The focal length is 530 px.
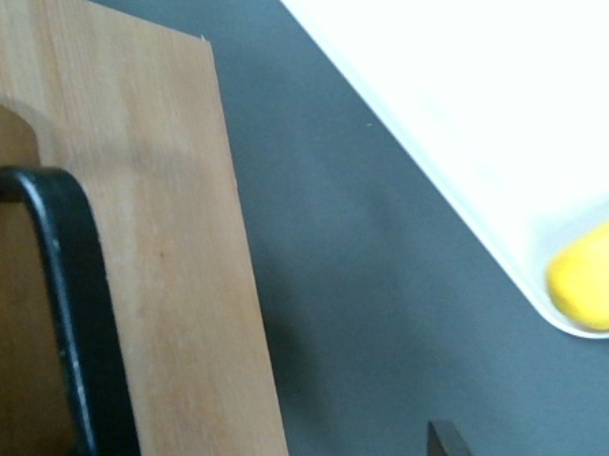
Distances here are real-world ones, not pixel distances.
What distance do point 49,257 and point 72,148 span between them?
7.5 cm

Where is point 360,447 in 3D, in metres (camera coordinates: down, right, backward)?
(0.177, 0.045, -0.413)

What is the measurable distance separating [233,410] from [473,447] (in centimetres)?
23.6

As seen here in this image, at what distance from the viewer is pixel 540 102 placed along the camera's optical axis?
315mm

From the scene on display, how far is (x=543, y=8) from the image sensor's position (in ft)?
1.02

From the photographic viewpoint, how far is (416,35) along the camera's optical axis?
0.35 meters

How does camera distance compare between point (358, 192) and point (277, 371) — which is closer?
point (358, 192)

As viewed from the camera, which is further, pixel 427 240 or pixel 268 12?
pixel 268 12

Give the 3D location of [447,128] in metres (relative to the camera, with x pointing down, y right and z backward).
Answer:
(-0.065, 0.094, -0.346)

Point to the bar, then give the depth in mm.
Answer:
[93,358], 114 mm

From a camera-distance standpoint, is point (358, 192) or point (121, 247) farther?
point (358, 192)

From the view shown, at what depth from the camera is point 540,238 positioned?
321 mm

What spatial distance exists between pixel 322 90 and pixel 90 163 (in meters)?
0.24

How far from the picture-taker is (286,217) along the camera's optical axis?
427mm

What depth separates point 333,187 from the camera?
400 mm

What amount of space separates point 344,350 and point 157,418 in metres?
0.25

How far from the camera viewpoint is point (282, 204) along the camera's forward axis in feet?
1.41

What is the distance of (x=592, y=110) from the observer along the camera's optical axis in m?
0.30
